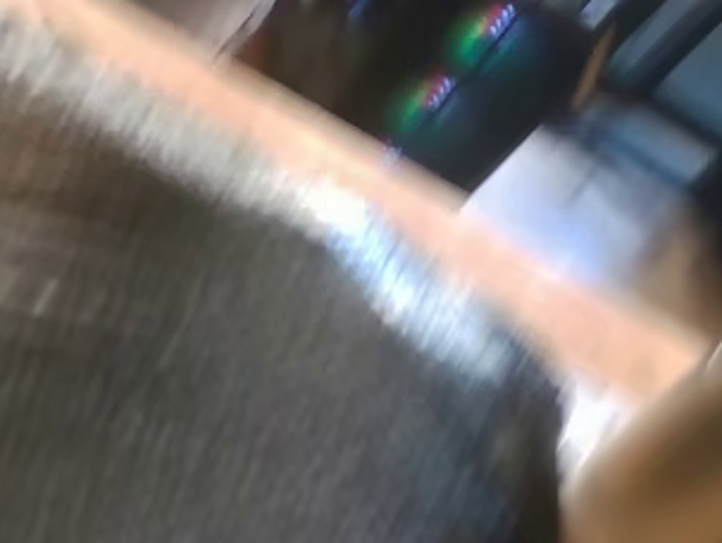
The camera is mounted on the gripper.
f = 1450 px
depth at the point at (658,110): 113.8 inches
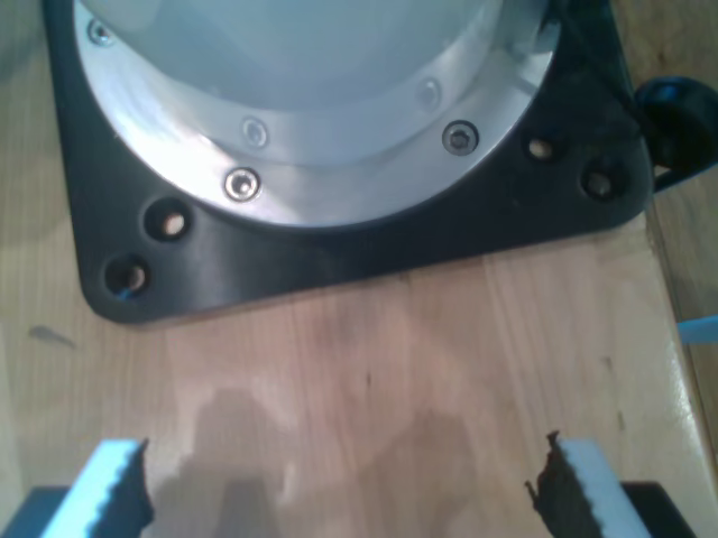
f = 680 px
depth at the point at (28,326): 7.1 inches
